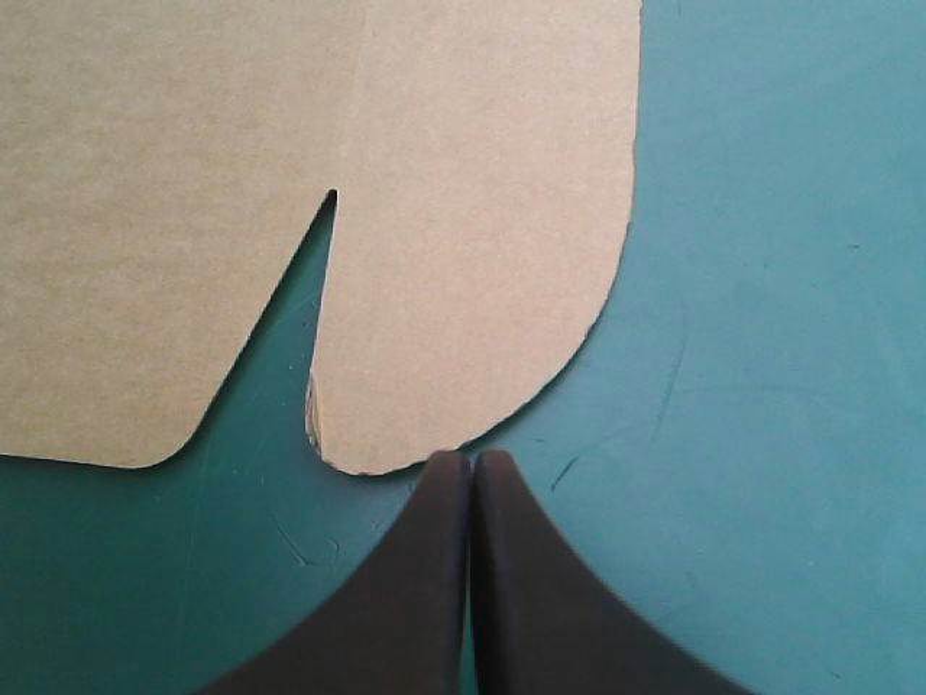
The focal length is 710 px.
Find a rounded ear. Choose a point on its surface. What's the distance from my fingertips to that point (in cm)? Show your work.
Where the fingertips would meet: pixel (469, 502), depth ≈ 12.2 cm
Rounded ear: pixel (478, 288), depth ≈ 22.1 cm
Forward = object depth − fingertip depth = 22.1 − 12.2 = 9.9 cm
Right of the fingertips ≈ 0.4 cm
Down from the fingertips ≈ -4.0 cm
Total distance = √(forward² + right² + down²) = √(9.9² + 0.4² + (-4.0)²) = 10.7 cm
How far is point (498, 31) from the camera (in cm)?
25.6
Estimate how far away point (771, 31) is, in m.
0.25
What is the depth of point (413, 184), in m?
0.23
